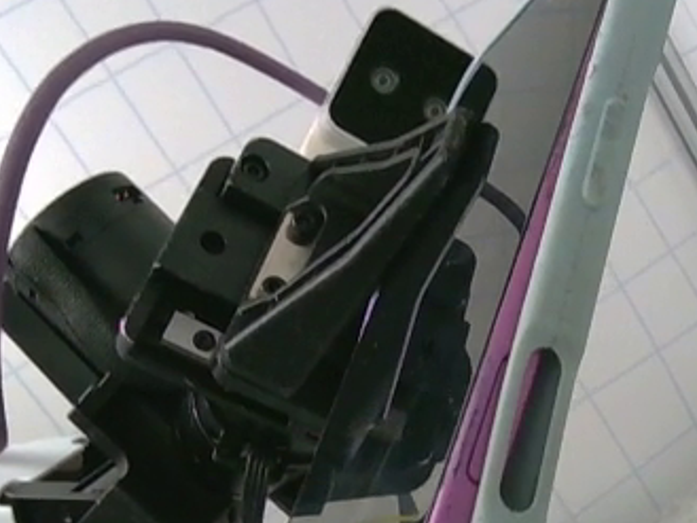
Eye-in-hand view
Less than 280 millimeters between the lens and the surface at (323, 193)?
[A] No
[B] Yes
[B]
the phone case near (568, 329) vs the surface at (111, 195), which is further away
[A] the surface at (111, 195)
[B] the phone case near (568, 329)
[A]
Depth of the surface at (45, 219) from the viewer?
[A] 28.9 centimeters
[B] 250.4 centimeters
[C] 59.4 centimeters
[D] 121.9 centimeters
[A]
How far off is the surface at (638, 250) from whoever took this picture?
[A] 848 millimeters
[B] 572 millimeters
[A]
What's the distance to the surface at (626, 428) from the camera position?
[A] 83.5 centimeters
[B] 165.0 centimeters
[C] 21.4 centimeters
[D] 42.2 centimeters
[A]
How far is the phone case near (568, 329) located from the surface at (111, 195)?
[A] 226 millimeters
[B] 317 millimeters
[A]
